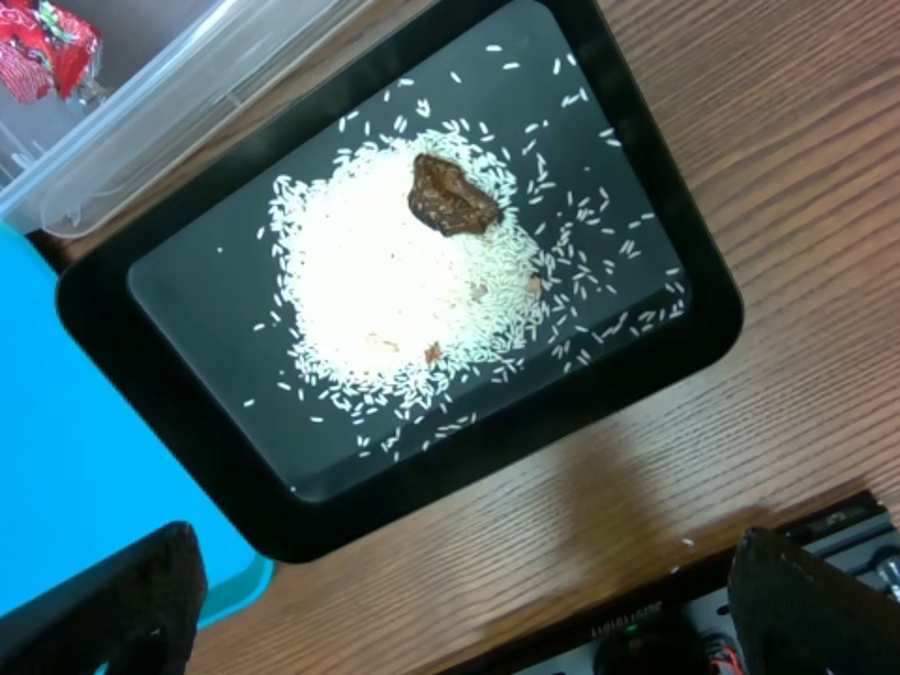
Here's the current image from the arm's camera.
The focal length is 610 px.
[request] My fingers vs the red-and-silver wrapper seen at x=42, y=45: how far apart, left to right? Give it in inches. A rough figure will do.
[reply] left: 6 inches
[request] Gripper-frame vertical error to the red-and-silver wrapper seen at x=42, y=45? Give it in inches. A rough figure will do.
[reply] up: 3 inches
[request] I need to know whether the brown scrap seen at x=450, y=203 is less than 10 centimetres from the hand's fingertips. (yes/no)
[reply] no
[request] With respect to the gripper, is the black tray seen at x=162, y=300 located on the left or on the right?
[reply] left
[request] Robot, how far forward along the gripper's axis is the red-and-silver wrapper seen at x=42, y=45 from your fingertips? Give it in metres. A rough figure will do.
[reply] about 0.18 metres
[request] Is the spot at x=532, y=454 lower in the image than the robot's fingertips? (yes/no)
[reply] no
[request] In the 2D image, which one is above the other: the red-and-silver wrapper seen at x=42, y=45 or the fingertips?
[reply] the red-and-silver wrapper seen at x=42, y=45
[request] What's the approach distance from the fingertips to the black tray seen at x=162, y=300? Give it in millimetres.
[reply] about 223 millimetres
